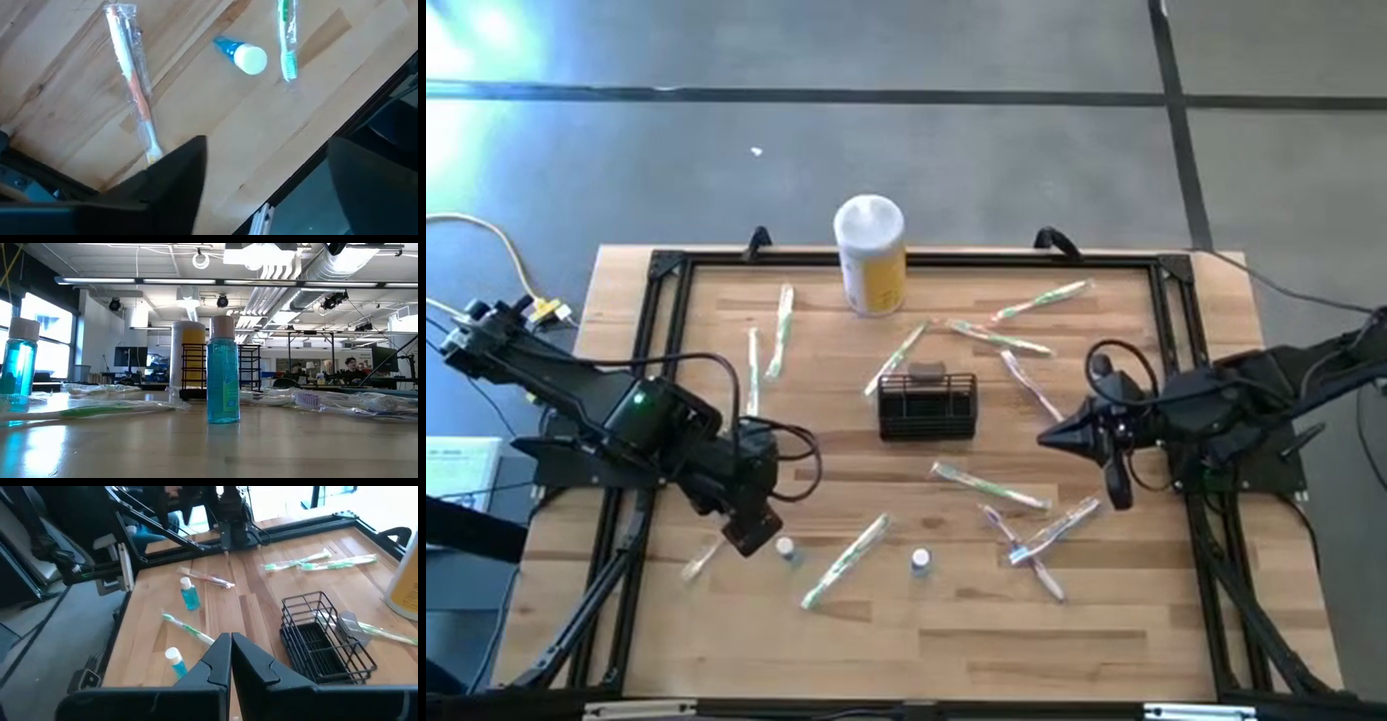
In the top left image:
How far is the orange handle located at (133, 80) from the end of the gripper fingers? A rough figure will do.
0.21m

